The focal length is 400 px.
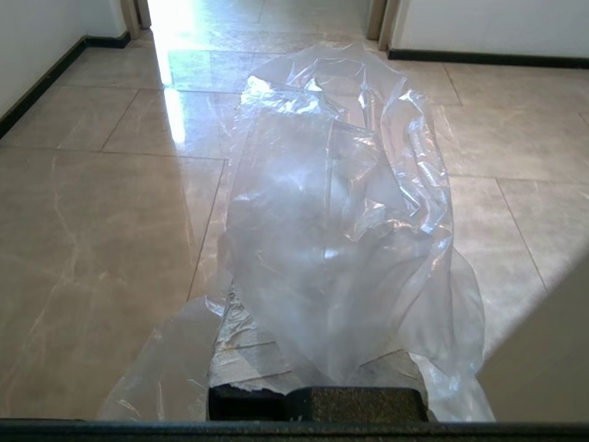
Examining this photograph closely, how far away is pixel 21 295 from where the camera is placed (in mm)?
828

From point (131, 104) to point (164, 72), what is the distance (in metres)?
0.263

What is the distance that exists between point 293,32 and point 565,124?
3.985 ft

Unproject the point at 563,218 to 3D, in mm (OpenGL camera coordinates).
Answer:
(718, 6, -1123)

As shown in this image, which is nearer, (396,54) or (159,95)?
(159,95)

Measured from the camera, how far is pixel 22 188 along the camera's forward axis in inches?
41.91

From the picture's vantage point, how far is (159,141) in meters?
1.255

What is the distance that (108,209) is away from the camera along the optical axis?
1.027 m

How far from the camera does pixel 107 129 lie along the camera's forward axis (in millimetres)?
1287

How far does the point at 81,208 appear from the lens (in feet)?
3.358

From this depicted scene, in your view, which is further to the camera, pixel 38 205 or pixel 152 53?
pixel 152 53

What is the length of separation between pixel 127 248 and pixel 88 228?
134 millimetres

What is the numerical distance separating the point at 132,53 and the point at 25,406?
1.509 meters

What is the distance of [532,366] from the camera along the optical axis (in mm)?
264

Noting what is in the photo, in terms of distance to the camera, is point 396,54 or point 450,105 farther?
point 396,54

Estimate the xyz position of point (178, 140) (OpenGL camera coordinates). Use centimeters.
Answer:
(-38.2, 26.4, -126.6)

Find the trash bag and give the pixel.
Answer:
(338, 202)

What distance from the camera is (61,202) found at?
103.3cm
